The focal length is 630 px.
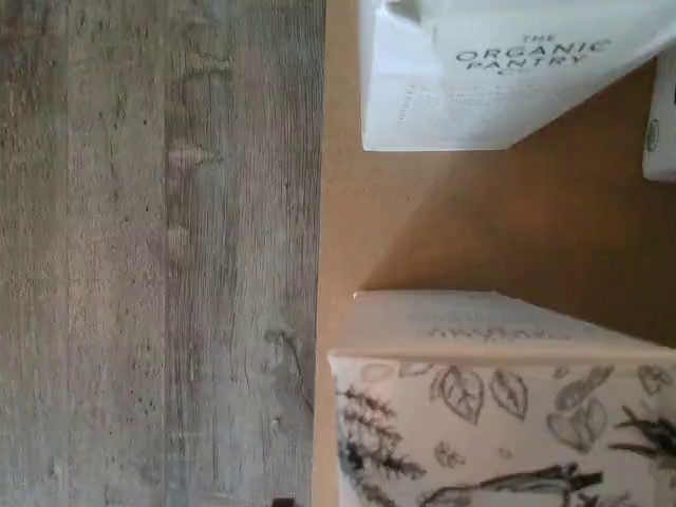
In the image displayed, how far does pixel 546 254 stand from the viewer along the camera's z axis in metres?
0.293

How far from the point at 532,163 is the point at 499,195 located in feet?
0.069

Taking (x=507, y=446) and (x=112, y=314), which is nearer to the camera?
(x=507, y=446)

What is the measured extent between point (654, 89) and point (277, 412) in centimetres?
25.5

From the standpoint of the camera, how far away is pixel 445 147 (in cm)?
28.1

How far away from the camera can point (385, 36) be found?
0.409 feet

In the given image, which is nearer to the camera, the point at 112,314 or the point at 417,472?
the point at 417,472

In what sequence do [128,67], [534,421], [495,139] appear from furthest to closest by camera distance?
[128,67] → [495,139] → [534,421]

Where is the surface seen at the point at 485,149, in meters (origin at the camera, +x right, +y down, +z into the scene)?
(0.063, -0.053, 0.291)

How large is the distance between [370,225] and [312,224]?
7.7 centimetres

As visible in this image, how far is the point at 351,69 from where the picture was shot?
0.952 feet

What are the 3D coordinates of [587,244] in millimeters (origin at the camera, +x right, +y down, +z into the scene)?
(110, -9, 292)

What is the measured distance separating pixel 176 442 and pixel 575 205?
9.95 inches

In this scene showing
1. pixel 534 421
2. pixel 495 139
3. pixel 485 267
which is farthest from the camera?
pixel 485 267

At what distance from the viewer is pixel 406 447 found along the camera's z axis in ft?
0.357

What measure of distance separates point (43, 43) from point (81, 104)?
0.130ft

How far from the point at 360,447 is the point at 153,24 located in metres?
0.320

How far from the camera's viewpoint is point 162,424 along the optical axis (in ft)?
1.212

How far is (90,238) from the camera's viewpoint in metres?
0.365

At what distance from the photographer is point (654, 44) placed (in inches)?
4.97

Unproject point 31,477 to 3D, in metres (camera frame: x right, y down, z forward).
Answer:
(-0.183, 0.123, 0.371)

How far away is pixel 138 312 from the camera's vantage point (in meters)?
0.367

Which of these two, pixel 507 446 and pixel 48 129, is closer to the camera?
pixel 507 446
